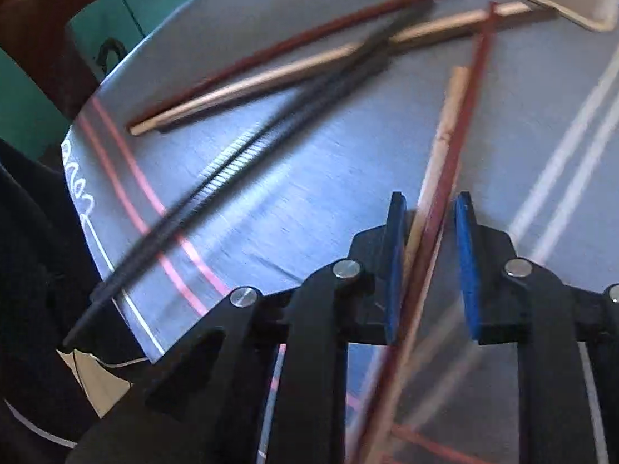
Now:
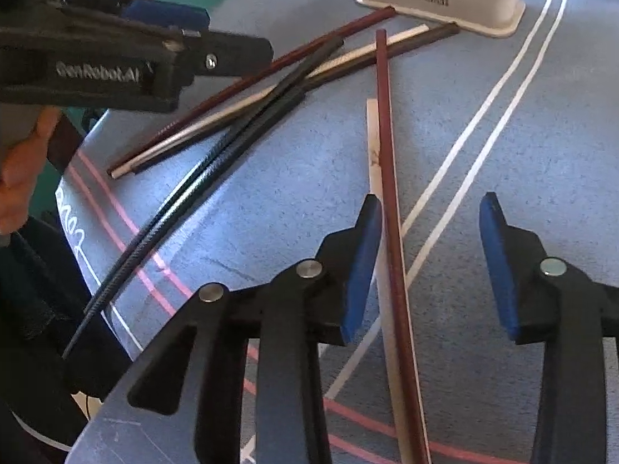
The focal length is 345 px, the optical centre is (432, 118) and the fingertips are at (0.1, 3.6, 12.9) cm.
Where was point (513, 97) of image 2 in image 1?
[613, 103]
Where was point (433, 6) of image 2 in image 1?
out of view
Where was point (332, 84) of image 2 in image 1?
[425, 54]
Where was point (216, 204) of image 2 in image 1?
[272, 190]
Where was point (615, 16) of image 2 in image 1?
out of view
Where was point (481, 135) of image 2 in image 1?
[582, 141]
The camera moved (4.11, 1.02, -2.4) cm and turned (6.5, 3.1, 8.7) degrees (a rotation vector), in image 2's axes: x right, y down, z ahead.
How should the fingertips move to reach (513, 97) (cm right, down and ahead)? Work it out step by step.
In image 1: (613, 103)
Lens distortion: too large to triangulate
Depth by eye ≈ 19.6 cm
Right of the camera = (x − centre x) × depth ÷ focal length = (513 − 432) × 19.6 ÷ 345 = 4.6 cm
Down from the camera = (y − centre y) × depth ÷ focal length = (97 − 118) × 19.6 ÷ 345 = -1.2 cm
Offset = (right, down, depth) − fingertips = (4.6, -1.2, 19.6) − (0.1, 3.6, 12.9) = (4.5, -4.8, 6.7) cm
Between the fingers? no
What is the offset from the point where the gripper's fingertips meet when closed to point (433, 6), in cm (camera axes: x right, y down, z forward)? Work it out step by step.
In image 1: out of view, so can't triangulate
Depth by eye ≈ 24.0 cm
Right of the camera ≈ 0.1 cm
Down from the camera ≈ -8.1 cm
Offset = (right, down, depth) − fingertips = (0.1, -8.1, 24.0) − (0.1, 3.6, 12.9) = (0.0, -11.7, 11.1) cm
Between the fingers? no
